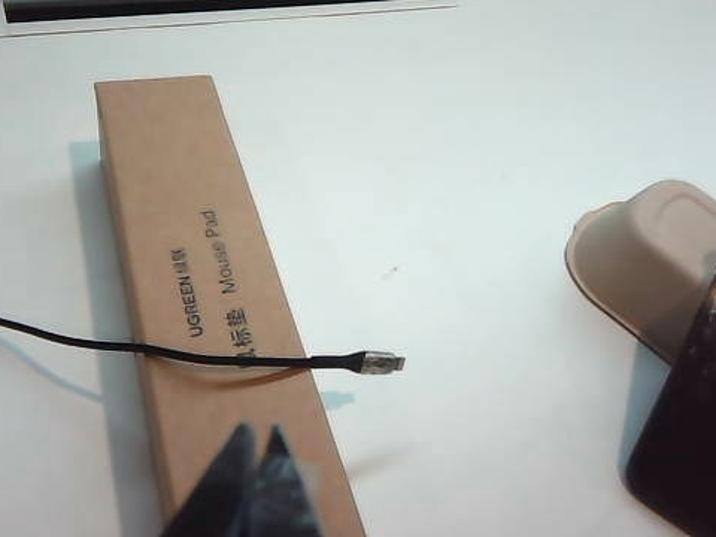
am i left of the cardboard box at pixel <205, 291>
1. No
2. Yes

1

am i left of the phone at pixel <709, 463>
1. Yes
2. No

1

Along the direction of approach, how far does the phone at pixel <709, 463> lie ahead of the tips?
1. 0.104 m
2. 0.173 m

2

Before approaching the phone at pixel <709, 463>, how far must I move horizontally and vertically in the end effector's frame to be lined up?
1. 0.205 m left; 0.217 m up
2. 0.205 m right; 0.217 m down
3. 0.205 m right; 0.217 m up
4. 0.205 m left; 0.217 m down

2

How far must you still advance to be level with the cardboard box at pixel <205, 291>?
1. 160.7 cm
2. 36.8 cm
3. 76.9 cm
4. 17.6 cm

4

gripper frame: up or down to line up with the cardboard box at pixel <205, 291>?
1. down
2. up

1

